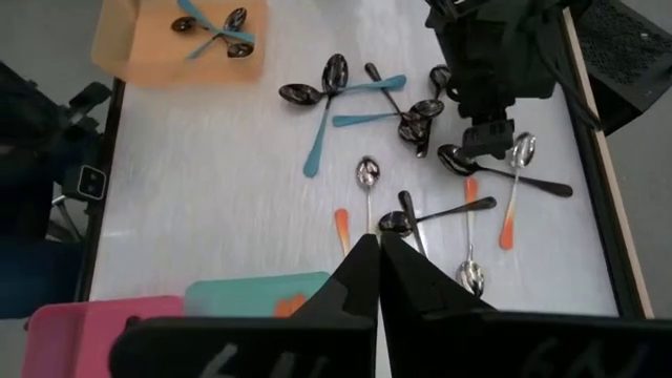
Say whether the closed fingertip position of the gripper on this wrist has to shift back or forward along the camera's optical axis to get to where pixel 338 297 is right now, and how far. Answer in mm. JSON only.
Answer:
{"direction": "back", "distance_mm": 44}

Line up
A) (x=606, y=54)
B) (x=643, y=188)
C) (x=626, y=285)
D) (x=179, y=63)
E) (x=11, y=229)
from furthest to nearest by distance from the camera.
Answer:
(x=643, y=188) > (x=606, y=54) > (x=11, y=229) > (x=179, y=63) > (x=626, y=285)

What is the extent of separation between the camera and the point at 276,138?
53.6 cm

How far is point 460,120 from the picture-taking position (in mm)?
534

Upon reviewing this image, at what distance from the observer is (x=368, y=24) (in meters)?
0.593

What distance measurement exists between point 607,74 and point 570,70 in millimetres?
454

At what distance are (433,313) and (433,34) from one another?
614 millimetres

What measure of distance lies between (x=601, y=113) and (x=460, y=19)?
31.45 inches

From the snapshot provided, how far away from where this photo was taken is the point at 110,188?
0.523 meters

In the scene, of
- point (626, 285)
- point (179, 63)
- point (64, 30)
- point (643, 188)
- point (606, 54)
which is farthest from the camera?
point (64, 30)

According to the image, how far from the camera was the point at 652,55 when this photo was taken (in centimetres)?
86.1

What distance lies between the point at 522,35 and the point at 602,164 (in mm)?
287

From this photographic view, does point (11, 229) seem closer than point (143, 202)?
No

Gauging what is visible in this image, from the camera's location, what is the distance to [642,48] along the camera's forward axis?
867 millimetres

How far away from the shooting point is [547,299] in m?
0.452

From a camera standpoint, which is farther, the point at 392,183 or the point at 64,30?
the point at 64,30

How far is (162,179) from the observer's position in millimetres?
524

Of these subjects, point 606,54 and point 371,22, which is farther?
point 606,54

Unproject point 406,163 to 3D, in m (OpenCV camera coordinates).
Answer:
(0.103, -0.041, 0.516)

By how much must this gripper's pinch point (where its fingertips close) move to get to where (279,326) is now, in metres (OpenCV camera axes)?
(-0.017, -0.005, -0.074)

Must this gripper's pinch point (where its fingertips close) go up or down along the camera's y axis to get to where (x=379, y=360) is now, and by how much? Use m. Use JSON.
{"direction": "down", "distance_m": 0.201}

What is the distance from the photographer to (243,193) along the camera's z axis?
511 millimetres

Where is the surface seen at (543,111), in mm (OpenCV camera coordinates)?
(323, -124, 534)

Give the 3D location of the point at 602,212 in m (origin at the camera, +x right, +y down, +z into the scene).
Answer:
(0.371, 0.031, 0.476)

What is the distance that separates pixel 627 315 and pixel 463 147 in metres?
0.309

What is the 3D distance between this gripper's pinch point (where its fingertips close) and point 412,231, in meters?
0.387

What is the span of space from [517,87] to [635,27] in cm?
85.0
